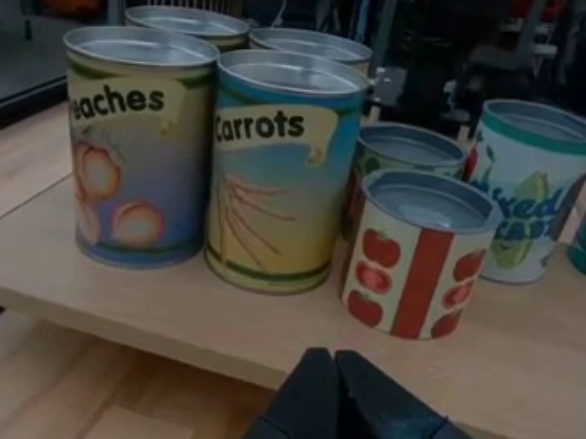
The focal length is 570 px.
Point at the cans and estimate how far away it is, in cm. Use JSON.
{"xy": [270, 173], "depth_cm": 24.6}
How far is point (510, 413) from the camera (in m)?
0.241
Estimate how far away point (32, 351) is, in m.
0.288
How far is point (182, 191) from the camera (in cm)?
27.1
